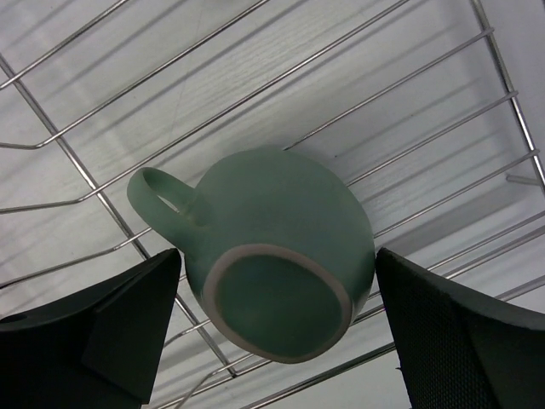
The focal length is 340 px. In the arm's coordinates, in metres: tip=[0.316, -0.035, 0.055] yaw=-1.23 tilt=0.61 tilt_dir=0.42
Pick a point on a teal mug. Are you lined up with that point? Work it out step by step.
Teal mug: pixel (273, 234)
Going straight down, the gripper lands at: (276, 250)
Error right in the picture ~ 0.002 m
Error up in the picture ~ 0.021 m
Picture right, in the arm's axes = (cos(yaw), sin(yaw)) = (cos(-1.23), sin(-1.23)) = (0.334, -0.942)
Picture up, in the arm's axes = (-sin(yaw), cos(yaw)) = (0.942, 0.334)
Move = error right * picture right + error up * picture up = 0.002 * (0.334, -0.942) + 0.021 * (0.942, 0.334) = (0.020, 0.005) m
Goal = tip + move = (0.316, -0.035) + (0.020, 0.005) = (0.336, -0.030) m
Distance to move = sqrt(0.020**2 + 0.005**2) = 0.021 m
Lined up (within 0.02 m)? 0.021 >= 0.02, so no
